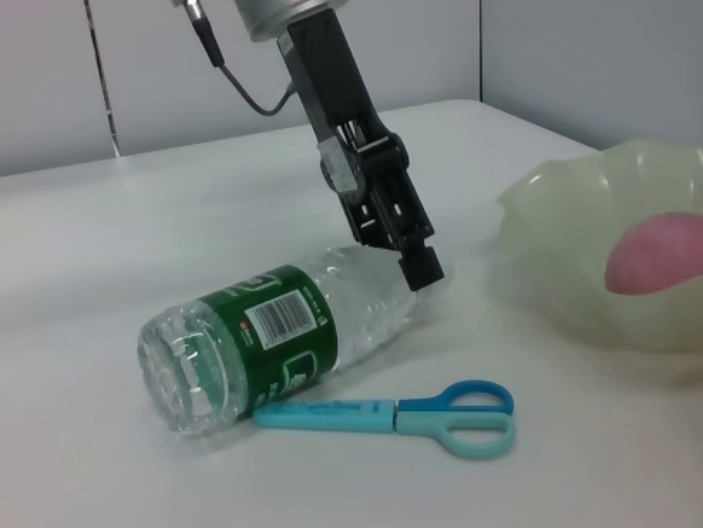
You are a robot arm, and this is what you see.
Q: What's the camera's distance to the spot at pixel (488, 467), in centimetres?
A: 38.2 centimetres.
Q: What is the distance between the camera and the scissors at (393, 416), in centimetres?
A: 40.6 centimetres.
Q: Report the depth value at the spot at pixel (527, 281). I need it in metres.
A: 0.542 metres.
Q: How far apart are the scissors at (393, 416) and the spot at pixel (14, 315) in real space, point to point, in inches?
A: 10.7 inches.
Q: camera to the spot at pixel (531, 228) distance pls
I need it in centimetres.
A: 51.5 centimetres.
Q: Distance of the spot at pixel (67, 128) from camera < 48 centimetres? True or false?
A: False.
